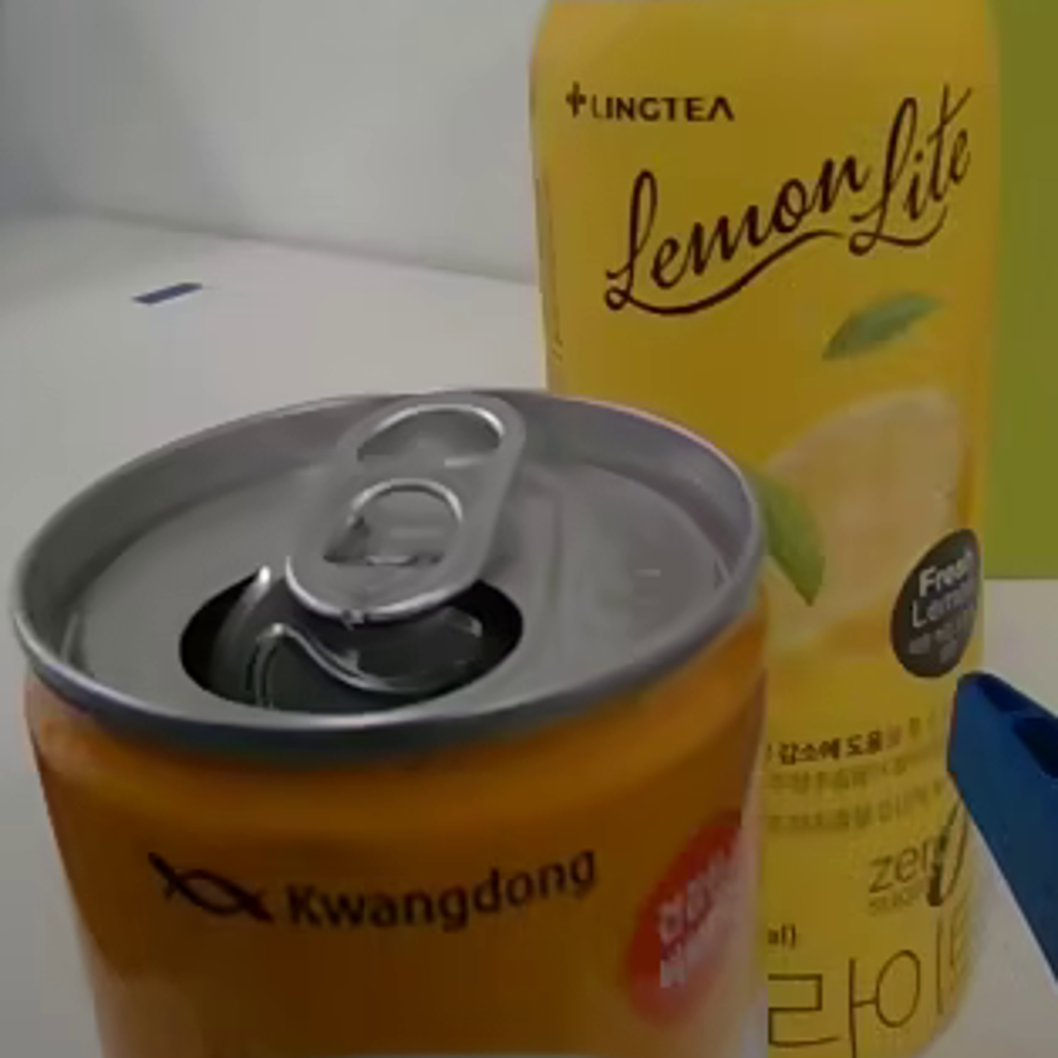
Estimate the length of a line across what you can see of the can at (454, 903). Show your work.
Physical size ≈ 4.5 cm
Opposite edges: (74, 906), (755, 902)
Apparent size = √((755 - 74)² + (906 - 902)²) = 681 px
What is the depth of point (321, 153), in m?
0.731
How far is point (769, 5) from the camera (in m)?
0.155
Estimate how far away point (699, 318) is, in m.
0.164
